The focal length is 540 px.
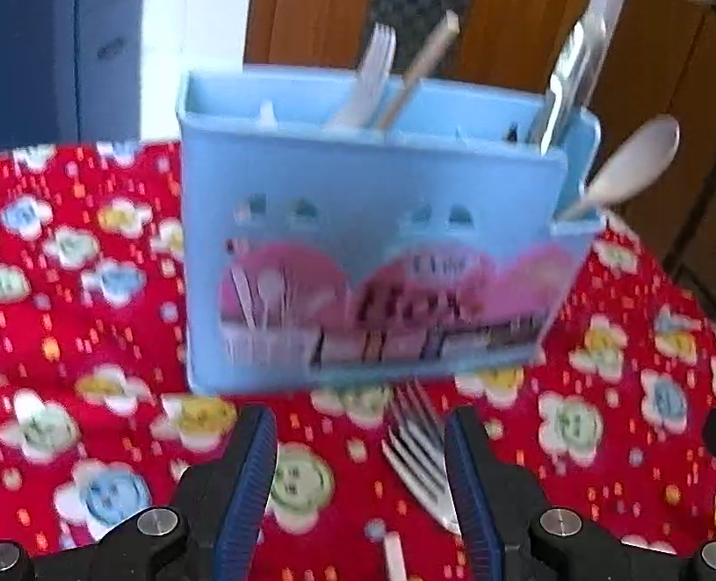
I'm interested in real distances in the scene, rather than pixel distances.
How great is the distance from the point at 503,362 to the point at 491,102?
0.136 metres

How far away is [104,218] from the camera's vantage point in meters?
0.345

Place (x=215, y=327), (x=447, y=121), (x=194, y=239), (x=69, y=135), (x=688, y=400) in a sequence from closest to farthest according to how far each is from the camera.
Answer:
(x=194, y=239) < (x=215, y=327) < (x=447, y=121) < (x=688, y=400) < (x=69, y=135)

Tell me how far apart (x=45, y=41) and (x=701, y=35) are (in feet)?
3.984

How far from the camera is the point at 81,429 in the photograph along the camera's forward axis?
21.9 cm

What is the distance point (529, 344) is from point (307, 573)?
0.166 metres

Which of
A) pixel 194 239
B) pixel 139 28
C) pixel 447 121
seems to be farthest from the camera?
pixel 139 28

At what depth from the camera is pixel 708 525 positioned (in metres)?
0.218

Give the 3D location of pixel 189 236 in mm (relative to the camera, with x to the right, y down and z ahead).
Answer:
(-64, -20, 198)

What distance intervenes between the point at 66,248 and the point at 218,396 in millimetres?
159

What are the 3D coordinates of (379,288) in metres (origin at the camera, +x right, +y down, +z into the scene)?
(0.009, -0.001, 0.218)

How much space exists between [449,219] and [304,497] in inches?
4.86

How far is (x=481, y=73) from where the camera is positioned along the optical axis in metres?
1.354

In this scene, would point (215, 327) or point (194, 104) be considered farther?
point (215, 327)

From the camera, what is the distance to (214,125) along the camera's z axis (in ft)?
0.549

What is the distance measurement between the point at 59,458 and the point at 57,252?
0.158m

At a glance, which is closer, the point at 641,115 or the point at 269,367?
the point at 269,367

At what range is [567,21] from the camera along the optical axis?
48.81 inches

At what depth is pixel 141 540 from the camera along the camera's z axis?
71 millimetres

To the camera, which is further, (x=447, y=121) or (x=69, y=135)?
(x=69, y=135)

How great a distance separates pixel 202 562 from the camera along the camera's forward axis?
71 mm

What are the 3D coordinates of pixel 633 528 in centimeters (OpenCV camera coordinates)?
(13.1, 11.5, 21.7)

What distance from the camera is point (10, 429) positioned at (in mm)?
207
